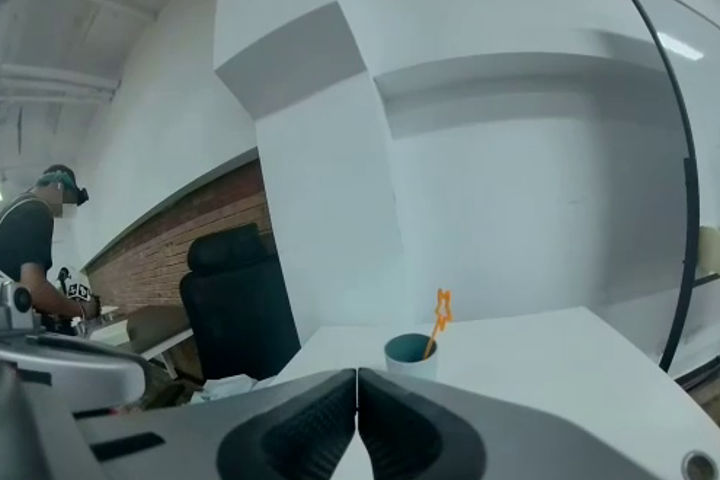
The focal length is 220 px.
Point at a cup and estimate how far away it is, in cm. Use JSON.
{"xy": [405, 351], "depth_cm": 33.8}
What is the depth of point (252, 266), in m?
0.792
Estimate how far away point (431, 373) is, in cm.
27.9
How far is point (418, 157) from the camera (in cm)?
66.5
